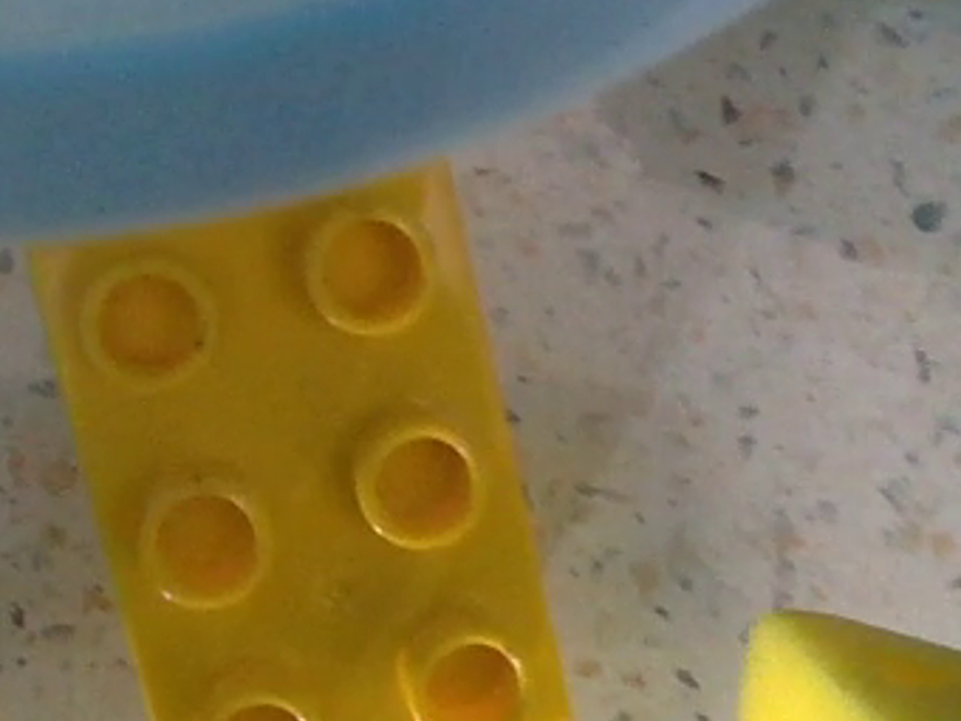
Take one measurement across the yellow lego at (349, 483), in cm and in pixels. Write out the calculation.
Actual span ≈ 3.1 cm
Opposite edges: (106, 544), (509, 443)
Span in pixels = √((509 - 106)² + (544 - 443)²) = 415 px
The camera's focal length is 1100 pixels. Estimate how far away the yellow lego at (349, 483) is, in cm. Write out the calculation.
Distance = focal length · actual span / span in pixels = 1100 · 3.1 / 415 = 8.2 cm
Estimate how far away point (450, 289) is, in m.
0.081
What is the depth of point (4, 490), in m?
0.099
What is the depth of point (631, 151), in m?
0.102
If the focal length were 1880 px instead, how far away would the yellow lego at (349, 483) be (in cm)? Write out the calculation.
Distance = focal length · actual span / span in pixels = 1880 · 3.1 / 415 = 14.0 cm
